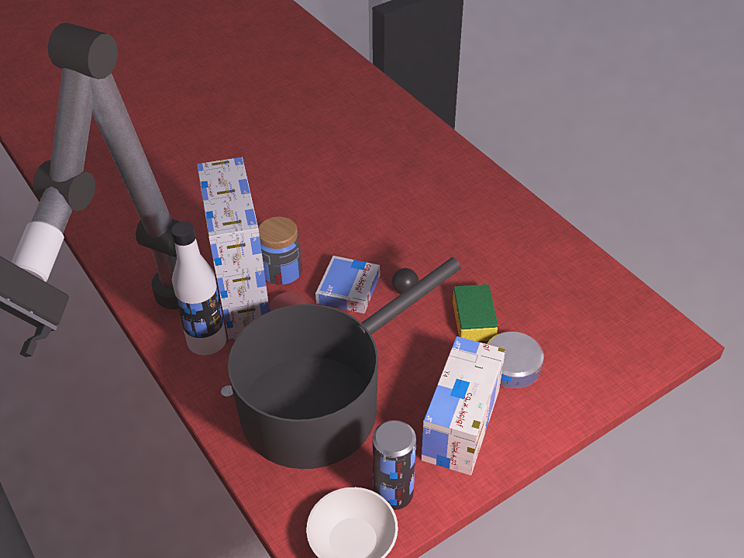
How far apart are the surface at (539,153) and the bottle located at (196,294) in real space, point to point (feet)? Round it.

6 ft.

Next: the surface at (293,454) or the jar located at (280,250), which is closer to the camera?

The surface at (293,454).

Tell me the distance from the viewpoint to the box located at (348,284). I need it in feet. Round it.

5 ft.

Depth estimate for the bottle located at (196,294), please. I need it in feet. Round it.

4 ft.

Need depth of the surface at (363,422) from the camera. I need it in feet. Round it.

4 ft.

How far is the surface at (539,153) from where the picture was taken (feet)? Round it.

10 ft.

